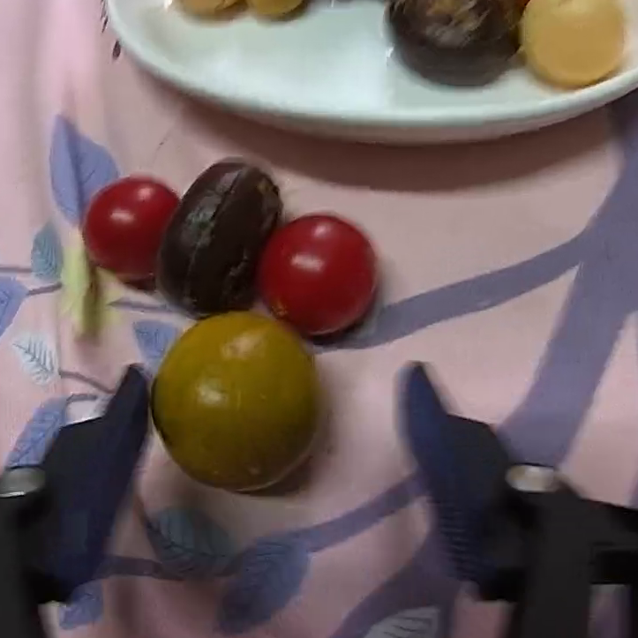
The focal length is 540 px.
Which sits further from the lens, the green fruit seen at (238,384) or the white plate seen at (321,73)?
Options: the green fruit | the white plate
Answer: the white plate
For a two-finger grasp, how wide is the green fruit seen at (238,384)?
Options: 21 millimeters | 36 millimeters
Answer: 36 millimeters
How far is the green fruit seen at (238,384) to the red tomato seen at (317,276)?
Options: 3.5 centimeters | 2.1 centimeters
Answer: 3.5 centimeters
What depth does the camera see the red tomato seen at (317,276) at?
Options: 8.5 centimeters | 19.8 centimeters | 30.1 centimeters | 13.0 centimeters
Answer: 13.0 centimeters
